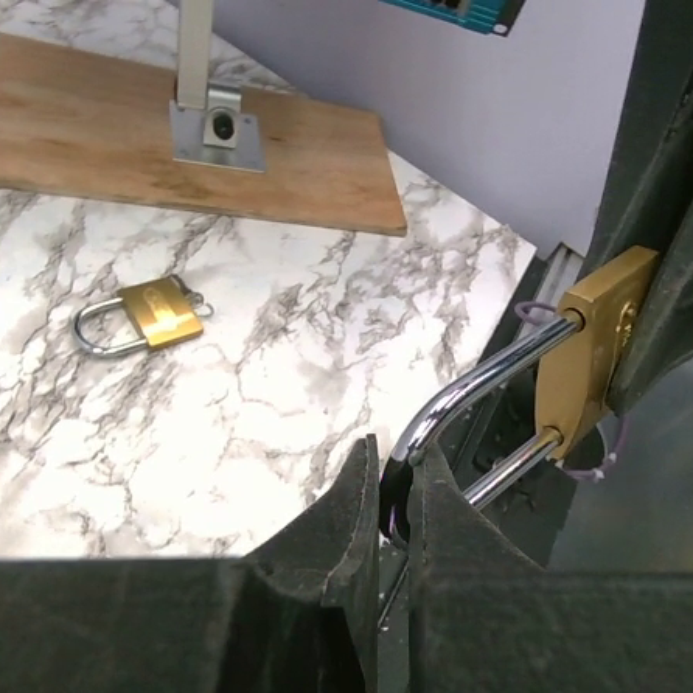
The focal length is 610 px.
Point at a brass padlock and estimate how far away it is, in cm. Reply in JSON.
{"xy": [163, 309], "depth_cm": 55.1}
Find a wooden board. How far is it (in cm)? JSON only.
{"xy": [73, 120], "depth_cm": 62.9}
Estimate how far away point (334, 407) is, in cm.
58.6
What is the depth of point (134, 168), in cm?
62.8
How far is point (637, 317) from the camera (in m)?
0.183
